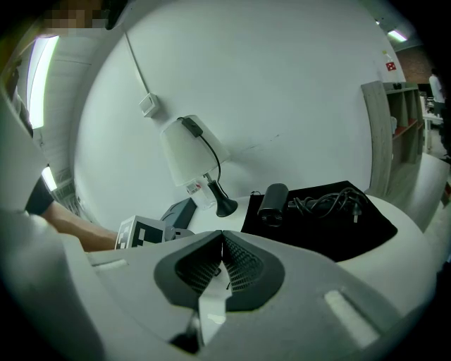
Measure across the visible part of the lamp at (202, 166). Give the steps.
Actual span ≈ 15.9 cm
Edges: (182, 185), (225, 148)
Span in the image = √((225 − 182)² + (185 − 148)²) = 57 px
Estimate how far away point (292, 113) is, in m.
0.334
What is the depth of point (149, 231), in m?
0.138
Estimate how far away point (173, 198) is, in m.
0.596
